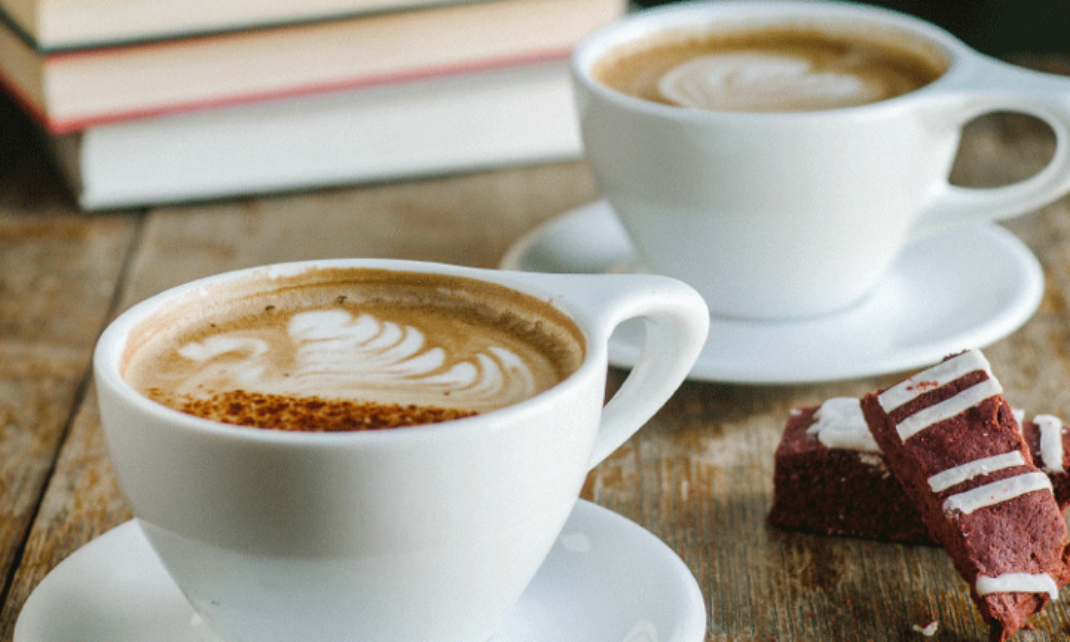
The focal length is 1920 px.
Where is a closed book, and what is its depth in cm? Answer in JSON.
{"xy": [327, 140], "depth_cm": 71.4}
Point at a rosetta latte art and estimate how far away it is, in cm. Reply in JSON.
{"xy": [357, 363], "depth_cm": 39.7}
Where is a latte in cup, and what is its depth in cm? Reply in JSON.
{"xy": [351, 352], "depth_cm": 40.1}
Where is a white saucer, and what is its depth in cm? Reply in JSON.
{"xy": [838, 344], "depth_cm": 54.8}
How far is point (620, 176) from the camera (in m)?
0.558
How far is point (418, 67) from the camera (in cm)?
70.5
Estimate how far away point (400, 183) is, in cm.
72.4
